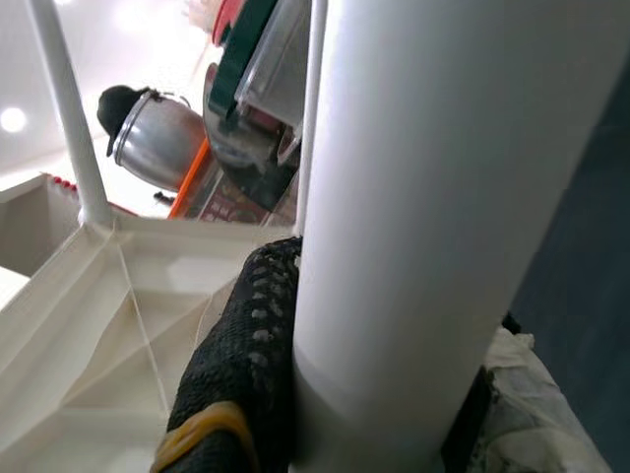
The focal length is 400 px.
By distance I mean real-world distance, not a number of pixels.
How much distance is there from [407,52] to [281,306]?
4.1cm

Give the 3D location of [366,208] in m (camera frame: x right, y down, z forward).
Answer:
(0.008, -0.003, 0.059)

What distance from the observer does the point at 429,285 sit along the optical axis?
59 mm

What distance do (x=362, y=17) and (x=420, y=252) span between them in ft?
0.11

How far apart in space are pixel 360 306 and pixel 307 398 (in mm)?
17

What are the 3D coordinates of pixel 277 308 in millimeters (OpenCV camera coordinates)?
(-6, 12, 63)

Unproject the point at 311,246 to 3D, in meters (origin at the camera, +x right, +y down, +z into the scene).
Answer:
(-0.001, 0.002, 0.058)

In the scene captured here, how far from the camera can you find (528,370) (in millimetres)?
61

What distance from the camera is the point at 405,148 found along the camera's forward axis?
2.16 inches

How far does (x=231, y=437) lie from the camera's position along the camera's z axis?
57mm

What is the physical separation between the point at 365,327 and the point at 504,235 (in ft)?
0.08

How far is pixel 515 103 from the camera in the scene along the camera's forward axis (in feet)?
0.17

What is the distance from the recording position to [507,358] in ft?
0.20

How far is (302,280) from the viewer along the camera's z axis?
0.190 feet

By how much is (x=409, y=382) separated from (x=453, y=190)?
27 millimetres

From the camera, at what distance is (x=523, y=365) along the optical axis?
0.203 ft

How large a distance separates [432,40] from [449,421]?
0.178ft

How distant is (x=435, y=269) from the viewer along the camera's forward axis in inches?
2.33
